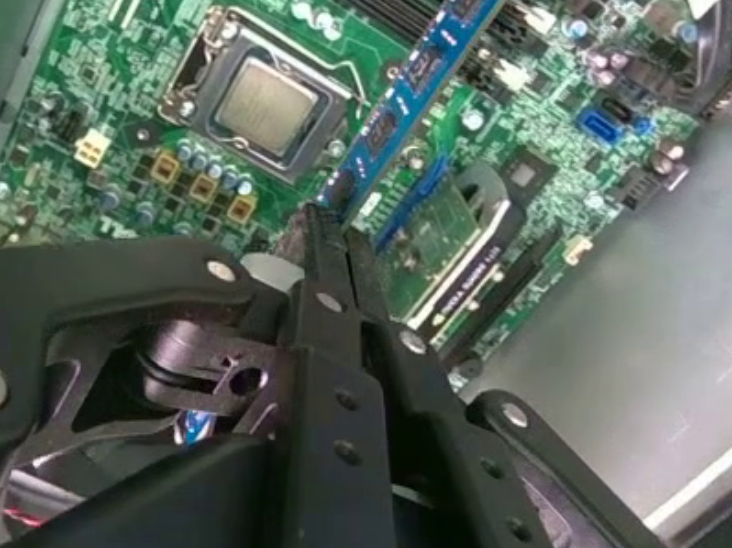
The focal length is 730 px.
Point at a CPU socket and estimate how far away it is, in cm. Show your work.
Position in the image: (248, 88)
Edge pixels: (187, 55), (337, 135)
Span in the image = √((337 - 187)² + (135 - 55)²) = 170 px
True span ≈ 6.9 cm
Depth = focal length × true span / span in the image = 730 × 6.9 / 170 = 29.6 cm
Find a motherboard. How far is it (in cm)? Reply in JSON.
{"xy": [248, 6], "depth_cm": 28.1}
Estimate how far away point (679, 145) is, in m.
0.29
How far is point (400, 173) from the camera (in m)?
0.31
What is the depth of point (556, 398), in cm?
30.6
